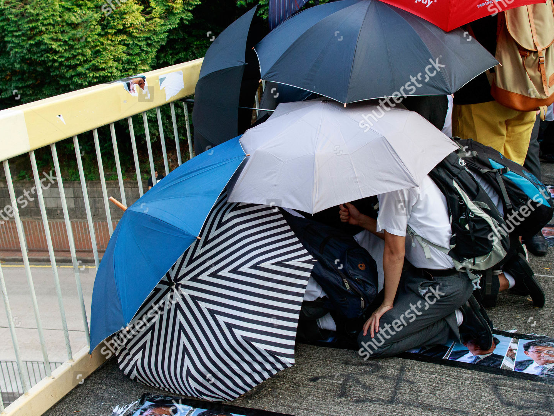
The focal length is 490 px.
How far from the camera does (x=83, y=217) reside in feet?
47.5

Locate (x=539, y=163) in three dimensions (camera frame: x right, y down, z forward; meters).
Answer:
(2.10, -0.35, 3.92)

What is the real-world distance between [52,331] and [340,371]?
27.4ft

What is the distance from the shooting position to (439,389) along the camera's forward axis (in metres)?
2.32

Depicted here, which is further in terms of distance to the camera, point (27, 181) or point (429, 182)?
point (27, 181)

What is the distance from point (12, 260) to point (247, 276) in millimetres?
12479

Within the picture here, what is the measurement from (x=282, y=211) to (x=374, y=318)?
29.7 inches

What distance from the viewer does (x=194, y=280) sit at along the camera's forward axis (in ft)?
7.52

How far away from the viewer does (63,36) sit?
444 inches

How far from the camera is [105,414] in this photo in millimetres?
2290

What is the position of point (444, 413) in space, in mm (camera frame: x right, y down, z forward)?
(741, 911, 2174)

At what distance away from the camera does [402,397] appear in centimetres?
229

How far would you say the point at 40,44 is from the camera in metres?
11.4

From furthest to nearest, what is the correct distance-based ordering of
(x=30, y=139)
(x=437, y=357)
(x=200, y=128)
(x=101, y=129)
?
(x=101, y=129), (x=200, y=128), (x=437, y=357), (x=30, y=139)

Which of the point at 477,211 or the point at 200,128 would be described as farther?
the point at 200,128

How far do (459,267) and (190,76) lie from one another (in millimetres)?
2172

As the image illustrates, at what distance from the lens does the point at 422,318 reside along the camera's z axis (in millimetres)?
2543

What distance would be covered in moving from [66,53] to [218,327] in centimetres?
1104

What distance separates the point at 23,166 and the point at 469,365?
51.5ft

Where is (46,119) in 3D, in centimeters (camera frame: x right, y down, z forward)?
(-107, -41, 226)

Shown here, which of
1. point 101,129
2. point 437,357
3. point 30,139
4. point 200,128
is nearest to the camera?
point 30,139

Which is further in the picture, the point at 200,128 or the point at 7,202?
the point at 7,202

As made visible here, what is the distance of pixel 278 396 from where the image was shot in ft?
7.69
